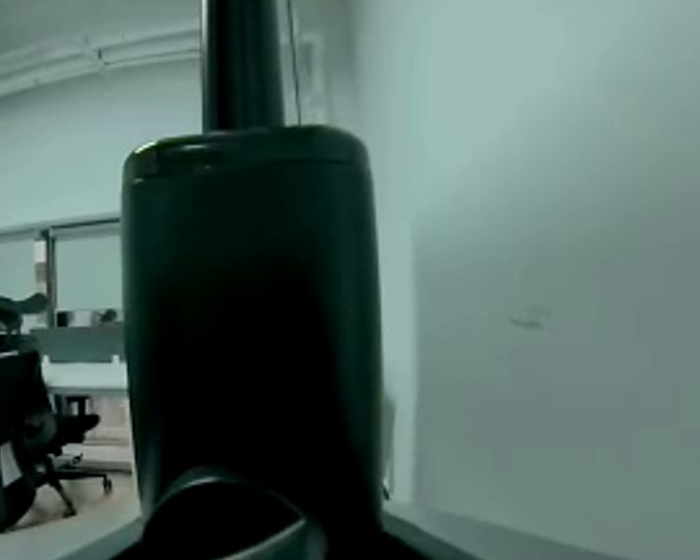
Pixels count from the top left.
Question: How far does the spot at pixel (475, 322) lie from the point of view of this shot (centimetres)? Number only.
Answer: 102.5

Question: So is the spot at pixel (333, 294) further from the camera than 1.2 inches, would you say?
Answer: Yes

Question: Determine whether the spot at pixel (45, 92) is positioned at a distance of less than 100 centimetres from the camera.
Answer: No

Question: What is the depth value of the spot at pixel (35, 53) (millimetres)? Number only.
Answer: 1955

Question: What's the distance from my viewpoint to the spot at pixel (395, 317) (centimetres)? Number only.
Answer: 180.5

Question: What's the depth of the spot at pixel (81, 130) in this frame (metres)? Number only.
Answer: 2.308

